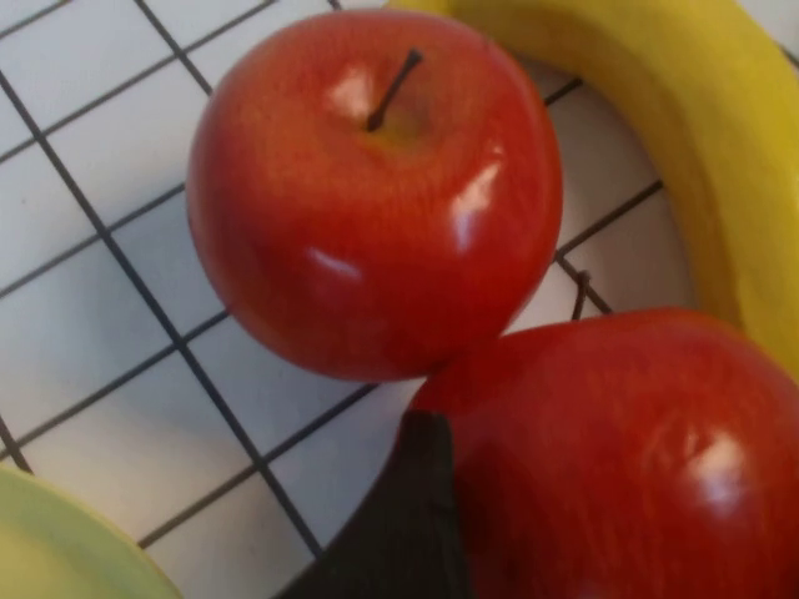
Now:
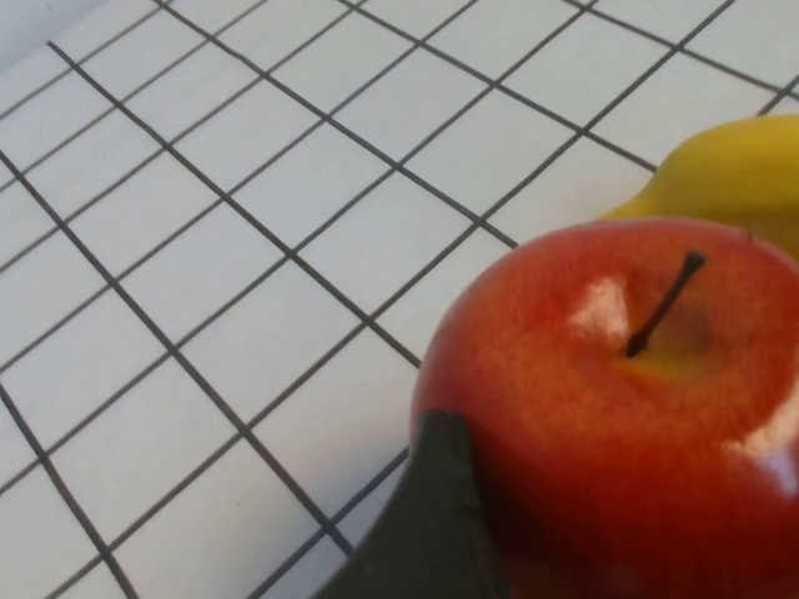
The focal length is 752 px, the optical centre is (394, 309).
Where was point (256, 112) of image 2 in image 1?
out of view
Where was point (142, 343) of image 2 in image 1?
out of view
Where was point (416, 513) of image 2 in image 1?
on the gripper
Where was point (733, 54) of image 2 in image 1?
out of view
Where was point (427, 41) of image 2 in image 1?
out of view
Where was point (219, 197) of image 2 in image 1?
out of view
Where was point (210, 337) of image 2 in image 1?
[21, 39]
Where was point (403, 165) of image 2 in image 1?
out of view
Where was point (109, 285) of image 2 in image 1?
out of view
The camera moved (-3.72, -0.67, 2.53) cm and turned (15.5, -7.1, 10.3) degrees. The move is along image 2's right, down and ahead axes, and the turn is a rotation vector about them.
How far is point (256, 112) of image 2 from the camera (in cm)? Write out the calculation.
Same point in image 1: out of view, so can't triangulate
Estimated depth ≈ 31.3 cm
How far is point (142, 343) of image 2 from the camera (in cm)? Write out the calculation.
Same point in image 1: out of view, so can't triangulate
Estimated depth ≈ 26.2 cm
